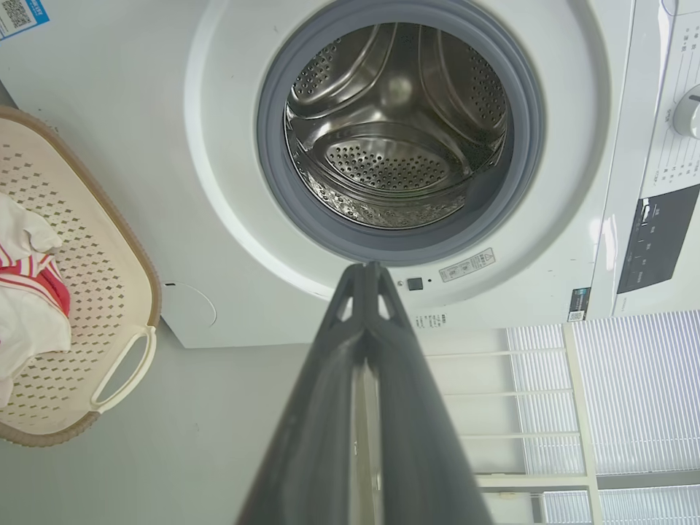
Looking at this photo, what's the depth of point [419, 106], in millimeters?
758

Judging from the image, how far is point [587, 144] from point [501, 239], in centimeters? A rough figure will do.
16

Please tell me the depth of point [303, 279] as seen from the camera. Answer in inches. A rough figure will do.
23

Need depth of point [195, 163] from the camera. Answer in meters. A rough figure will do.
0.47

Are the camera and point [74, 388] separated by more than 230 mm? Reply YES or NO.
YES.

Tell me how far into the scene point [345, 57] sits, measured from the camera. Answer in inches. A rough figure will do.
28

